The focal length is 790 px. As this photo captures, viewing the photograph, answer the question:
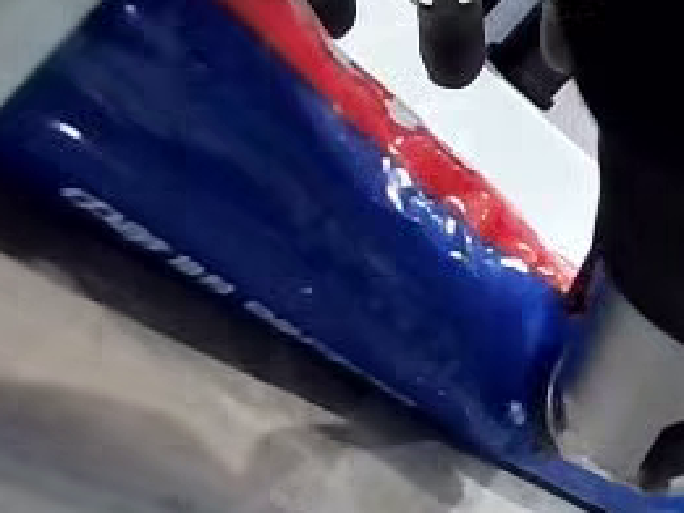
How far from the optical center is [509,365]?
10.2cm

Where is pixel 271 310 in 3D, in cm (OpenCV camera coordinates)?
(-0.8, 0.6, 9.7)

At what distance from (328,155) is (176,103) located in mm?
16

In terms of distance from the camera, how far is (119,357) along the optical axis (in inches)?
3.11

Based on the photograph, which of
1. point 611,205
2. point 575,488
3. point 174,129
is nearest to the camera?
point 611,205

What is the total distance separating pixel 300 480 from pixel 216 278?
0.080 ft

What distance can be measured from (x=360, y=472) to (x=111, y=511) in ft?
0.114

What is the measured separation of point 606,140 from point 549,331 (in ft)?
0.160

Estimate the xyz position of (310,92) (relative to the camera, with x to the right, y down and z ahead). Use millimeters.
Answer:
(-3, -18, 91)

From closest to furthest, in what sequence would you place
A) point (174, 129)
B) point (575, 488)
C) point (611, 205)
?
point (611, 205) → point (174, 129) → point (575, 488)

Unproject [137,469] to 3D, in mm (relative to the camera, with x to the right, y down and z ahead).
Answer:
(-16, 17, 72)

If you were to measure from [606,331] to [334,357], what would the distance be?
3.7 cm

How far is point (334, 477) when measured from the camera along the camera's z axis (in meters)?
0.090

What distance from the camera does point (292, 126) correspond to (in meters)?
0.090

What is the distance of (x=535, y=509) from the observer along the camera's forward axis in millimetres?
111

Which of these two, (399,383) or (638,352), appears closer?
(638,352)

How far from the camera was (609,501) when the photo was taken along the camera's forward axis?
116mm

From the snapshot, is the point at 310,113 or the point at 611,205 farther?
the point at 310,113

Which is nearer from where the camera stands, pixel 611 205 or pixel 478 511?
pixel 611 205

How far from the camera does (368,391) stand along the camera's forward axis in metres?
0.106

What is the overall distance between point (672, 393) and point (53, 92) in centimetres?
6.7

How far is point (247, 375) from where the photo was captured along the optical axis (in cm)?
9.5

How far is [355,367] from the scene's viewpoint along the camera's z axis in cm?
10.2
